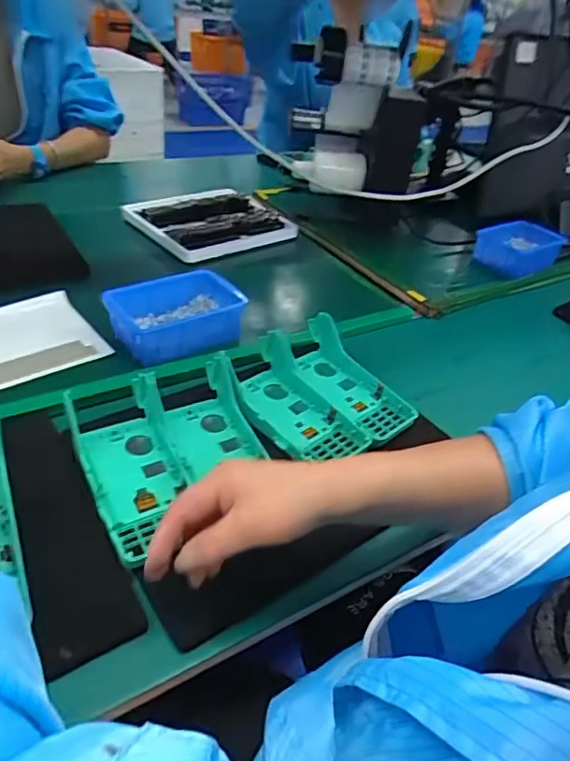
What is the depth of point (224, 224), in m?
0.903
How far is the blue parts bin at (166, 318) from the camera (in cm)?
63.7
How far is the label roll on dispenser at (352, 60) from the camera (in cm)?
82.2
